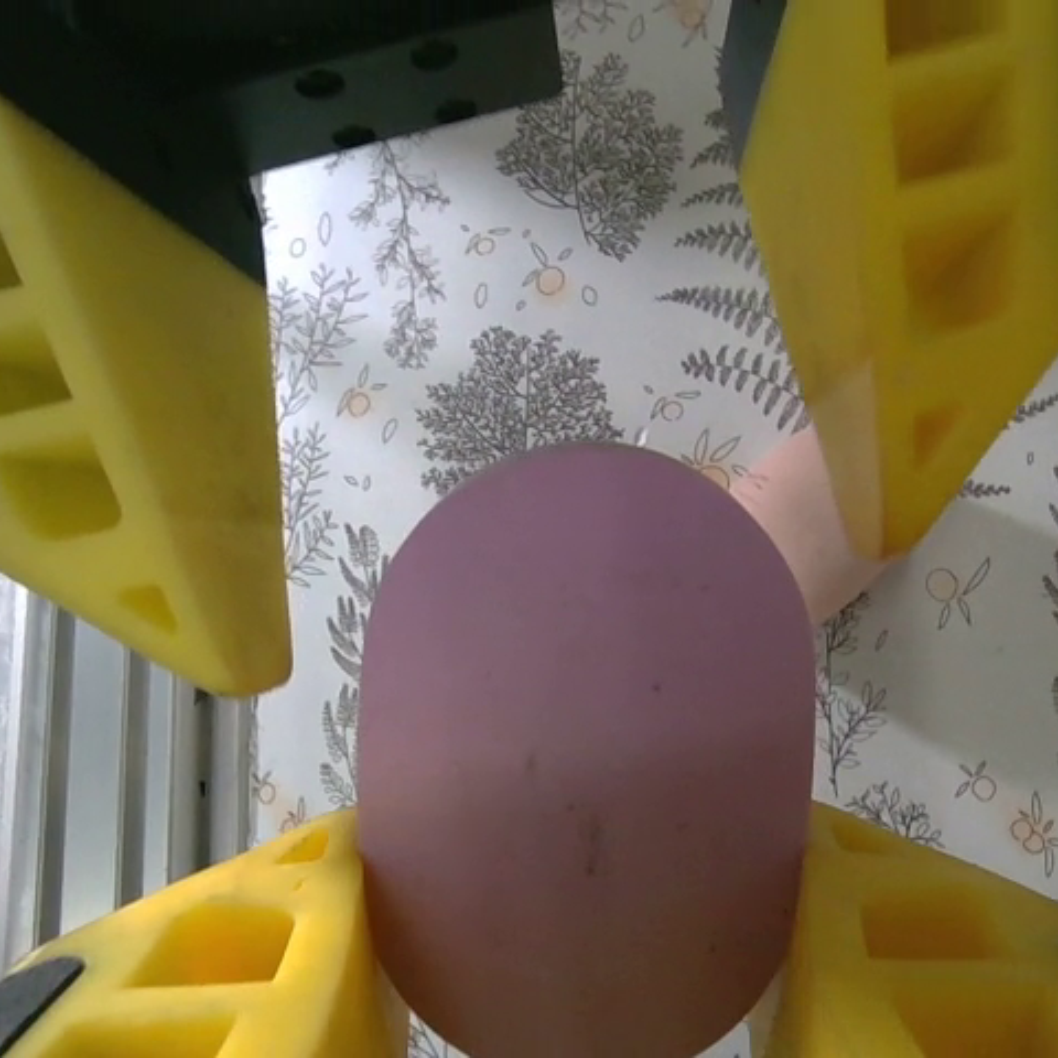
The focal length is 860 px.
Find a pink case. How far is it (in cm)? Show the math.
Position in the image: (823, 530)
Edge pixels: (769, 455), (857, 595)
Size in pixels = sqrt((857 - 769)^2 + (595 - 455)^2) = 165 px
Physical size: about 4.2 cm
Distance from the camera = focal length * physical size / size in pixels = 860 * 4.2 / 165 = 21.9 cm
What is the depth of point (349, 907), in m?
0.07
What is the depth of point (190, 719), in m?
0.27
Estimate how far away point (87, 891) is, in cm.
26.7
